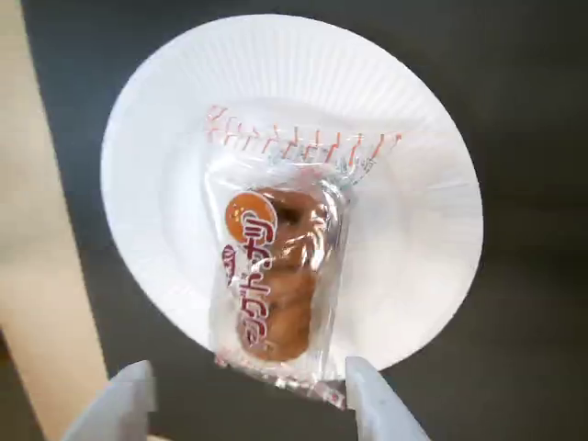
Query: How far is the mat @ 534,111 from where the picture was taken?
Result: Around 5.8 inches.
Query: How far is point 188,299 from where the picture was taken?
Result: Around 9.8 inches.
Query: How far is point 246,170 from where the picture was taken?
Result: Around 7.4 inches.
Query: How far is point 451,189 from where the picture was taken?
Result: Around 6.4 inches.
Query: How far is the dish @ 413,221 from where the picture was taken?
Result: Around 6.9 inches.
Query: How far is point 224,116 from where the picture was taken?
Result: Around 7.3 inches.
